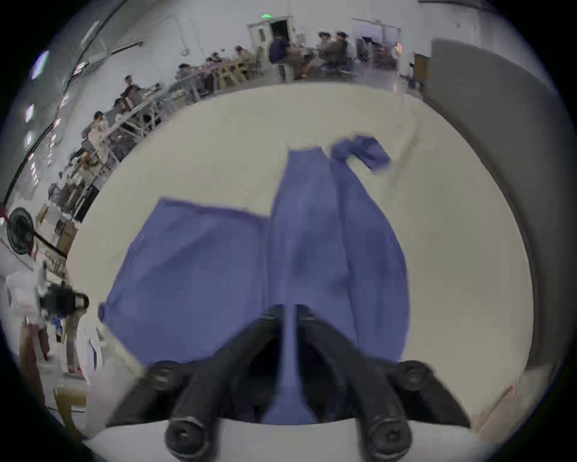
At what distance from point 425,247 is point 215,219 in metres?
0.400

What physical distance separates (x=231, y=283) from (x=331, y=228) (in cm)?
17.2

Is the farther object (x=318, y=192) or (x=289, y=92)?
(x=289, y=92)

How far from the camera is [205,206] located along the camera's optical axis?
347 mm

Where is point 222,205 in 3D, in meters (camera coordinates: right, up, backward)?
(-0.140, 0.055, -0.341)

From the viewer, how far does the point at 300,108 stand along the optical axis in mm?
578

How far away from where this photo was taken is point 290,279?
0.177 meters

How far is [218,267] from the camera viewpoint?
0.258m

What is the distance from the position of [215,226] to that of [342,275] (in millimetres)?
243

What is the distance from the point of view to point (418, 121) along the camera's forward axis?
0.491 m

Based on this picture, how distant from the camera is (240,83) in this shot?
11.132 feet

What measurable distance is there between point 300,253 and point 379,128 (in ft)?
1.658

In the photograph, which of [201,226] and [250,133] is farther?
[250,133]

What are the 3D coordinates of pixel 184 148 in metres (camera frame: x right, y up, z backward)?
(-0.407, 0.321, -0.535)

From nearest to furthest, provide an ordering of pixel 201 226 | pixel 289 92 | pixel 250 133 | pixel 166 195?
pixel 201 226, pixel 166 195, pixel 250 133, pixel 289 92

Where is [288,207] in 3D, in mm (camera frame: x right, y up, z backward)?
(-1, 44, -307)

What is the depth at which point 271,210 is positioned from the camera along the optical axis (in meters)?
0.314

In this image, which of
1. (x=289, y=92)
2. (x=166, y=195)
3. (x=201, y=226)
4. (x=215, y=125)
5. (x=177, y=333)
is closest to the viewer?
(x=177, y=333)

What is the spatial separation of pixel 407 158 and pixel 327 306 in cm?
43.5

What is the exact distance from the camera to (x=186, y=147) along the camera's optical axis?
0.537 meters

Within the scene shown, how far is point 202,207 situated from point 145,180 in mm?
400

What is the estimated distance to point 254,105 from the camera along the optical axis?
66.7cm

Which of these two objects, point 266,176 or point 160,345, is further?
point 266,176
